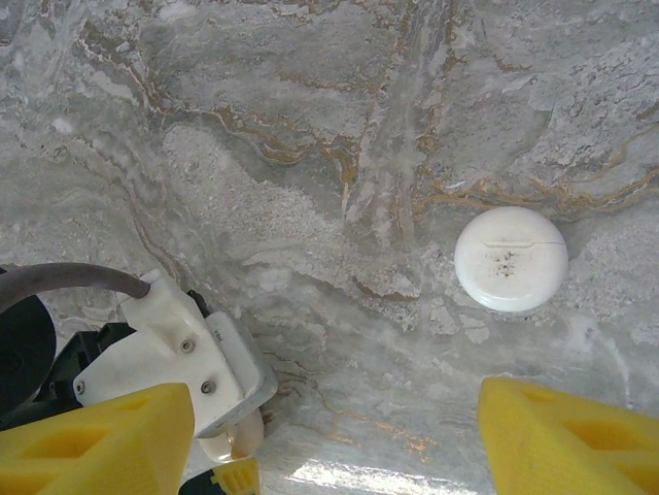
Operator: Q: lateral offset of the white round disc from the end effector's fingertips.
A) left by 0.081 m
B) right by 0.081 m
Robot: B
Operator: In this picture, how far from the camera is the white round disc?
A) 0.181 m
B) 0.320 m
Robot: A
